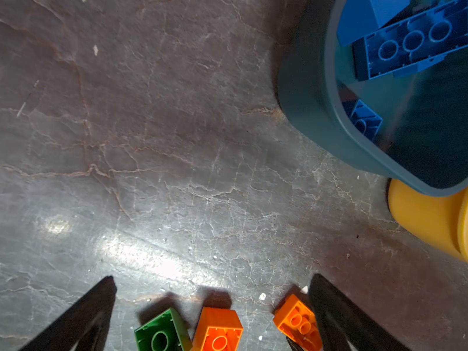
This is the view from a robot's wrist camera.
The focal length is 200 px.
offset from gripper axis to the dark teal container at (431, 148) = Right: 18.6 centimetres and up: 3.2 centimetres.
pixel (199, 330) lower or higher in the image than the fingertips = Lower.
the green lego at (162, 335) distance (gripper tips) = 10.5 centimetres.
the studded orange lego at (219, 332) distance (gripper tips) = 9.7 centimetres.
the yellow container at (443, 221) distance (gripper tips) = 20.1 centimetres.
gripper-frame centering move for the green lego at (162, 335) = Left: 3.9 centimetres and down: 9.4 centimetres.
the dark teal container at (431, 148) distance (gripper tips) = 21.1 centimetres.
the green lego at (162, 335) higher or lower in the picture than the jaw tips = Lower.
